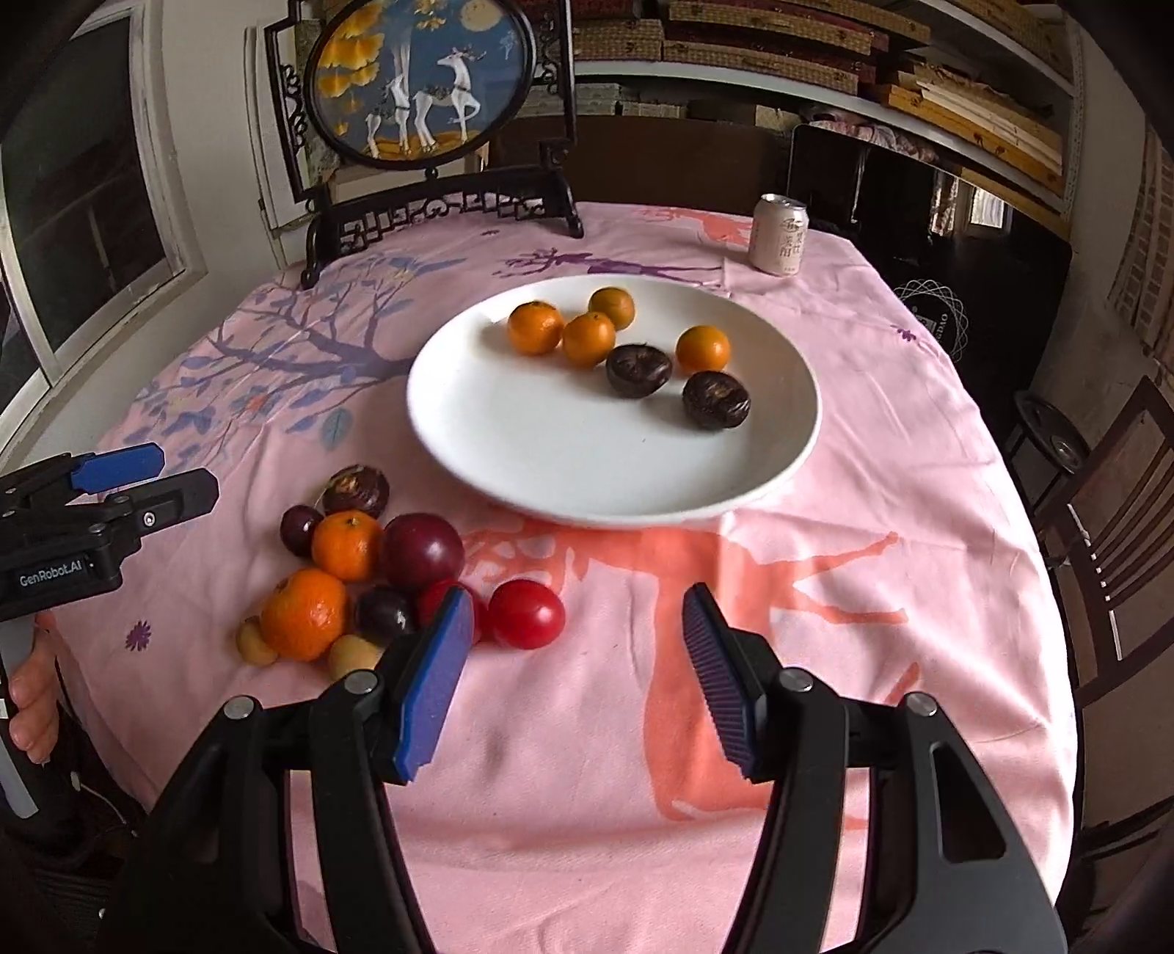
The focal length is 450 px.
In this photo, the way the plate seen at <536, 432> must go, left or right, to reach the dark purple fruit seen at <715, 398> is right.
In image terms, the vertical direction the cloth seen at <577, 813> must move to reach the plate seen at <536, 432> is up.
Carrying the red fruit seen at <422, 551> to the dark purple fruit seen at <715, 398> means a horizontal move to the right in the frame.
The vertical direction in the picture that takes the dark purple fruit seen at <715, 398> to the red fruit seen at <422, 551> is down.
In this photo, the way the dark purple fruit seen at <715, 398> must go, left or right, to reach the small red tomato seen at <527, 617> is left.
